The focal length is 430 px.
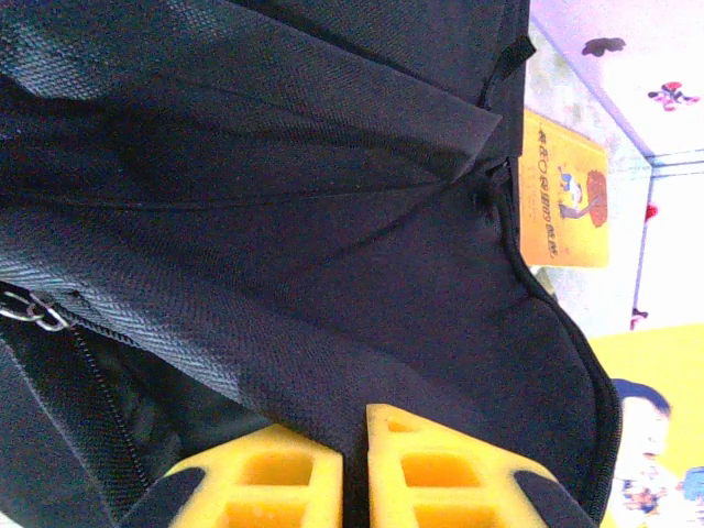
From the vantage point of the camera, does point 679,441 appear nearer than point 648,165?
Yes

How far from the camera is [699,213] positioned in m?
0.65

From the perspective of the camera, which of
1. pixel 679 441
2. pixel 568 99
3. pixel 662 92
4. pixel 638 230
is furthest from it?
pixel 638 230

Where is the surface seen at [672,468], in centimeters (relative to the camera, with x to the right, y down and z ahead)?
(18.8, 12.0, 25.1)

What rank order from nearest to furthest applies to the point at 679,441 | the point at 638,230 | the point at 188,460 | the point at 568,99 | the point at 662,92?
the point at 188,460 → the point at 679,441 → the point at 568,99 → the point at 662,92 → the point at 638,230

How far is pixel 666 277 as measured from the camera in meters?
0.66

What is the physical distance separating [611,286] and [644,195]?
177 mm

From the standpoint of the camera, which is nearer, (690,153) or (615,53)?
(615,53)

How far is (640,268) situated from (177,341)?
31.25 inches

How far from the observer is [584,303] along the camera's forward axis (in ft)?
1.72

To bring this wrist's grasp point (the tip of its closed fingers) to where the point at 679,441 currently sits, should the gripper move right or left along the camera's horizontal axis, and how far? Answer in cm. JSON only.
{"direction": "right", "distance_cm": 19.4}

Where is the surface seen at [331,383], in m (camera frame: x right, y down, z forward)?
(-0.004, 0.023, 0.081)

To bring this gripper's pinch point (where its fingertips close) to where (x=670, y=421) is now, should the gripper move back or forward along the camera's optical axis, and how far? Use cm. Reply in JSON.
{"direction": "forward", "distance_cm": 16.4}

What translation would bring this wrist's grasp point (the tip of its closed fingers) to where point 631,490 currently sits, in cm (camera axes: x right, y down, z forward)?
(16.6, 10.5, 16.0)

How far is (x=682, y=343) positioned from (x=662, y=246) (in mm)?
495

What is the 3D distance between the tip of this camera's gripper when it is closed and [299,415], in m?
0.03

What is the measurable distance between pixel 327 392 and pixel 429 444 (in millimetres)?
20

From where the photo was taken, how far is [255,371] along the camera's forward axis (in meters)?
0.07

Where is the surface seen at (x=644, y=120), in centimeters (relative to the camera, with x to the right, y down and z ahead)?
(40.0, -19.6, 58.6)

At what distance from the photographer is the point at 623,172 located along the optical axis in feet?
1.93

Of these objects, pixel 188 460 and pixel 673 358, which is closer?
pixel 188 460

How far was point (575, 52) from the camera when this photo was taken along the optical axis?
0.48 metres

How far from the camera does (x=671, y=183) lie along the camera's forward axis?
684 millimetres

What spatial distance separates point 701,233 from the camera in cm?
64.0

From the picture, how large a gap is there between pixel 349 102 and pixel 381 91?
0.041ft

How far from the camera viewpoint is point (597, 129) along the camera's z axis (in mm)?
527
